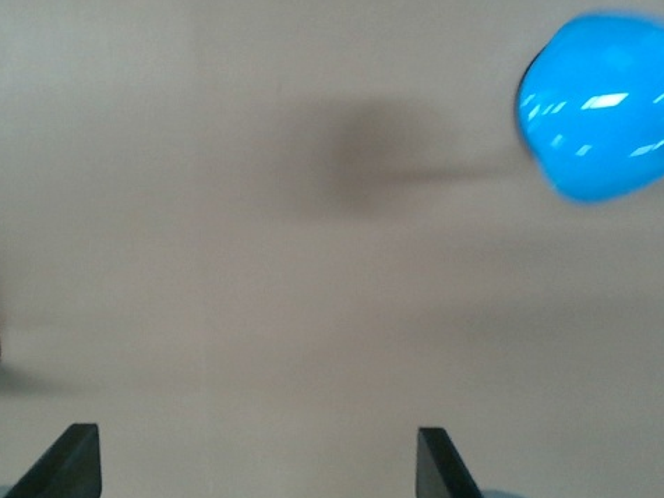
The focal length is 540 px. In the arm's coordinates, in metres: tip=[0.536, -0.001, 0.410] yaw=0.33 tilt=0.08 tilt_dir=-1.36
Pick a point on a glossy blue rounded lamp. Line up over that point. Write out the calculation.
Glossy blue rounded lamp: at (622, 96)
Spot straight below the gripper: (288, 223)
Error right in the picture: about 0.195 m
Error up in the picture: about 0.110 m
Picture right, in the arm's axes = (cos(yaw), sin(yaw)) = (cos(0.33), sin(0.33)) = (0.946, 0.324)
Picture up, in the arm's axes = (-sin(yaw), cos(yaw)) = (-0.324, 0.946)
Move = error right * picture right + error up * picture up = 0.195 * (0.946, 0.324) + 0.110 * (-0.324, 0.946) = (0.149, 0.167) m
New position = tip + move = (0.536, -0.001) + (0.149, 0.167) = (0.685, 0.166) m
Length of the move = sqrt(0.149^2 + 0.167^2) = 0.224 m
Lined up before moving (within 0.02 m)? 0.224 >= 0.02, so no
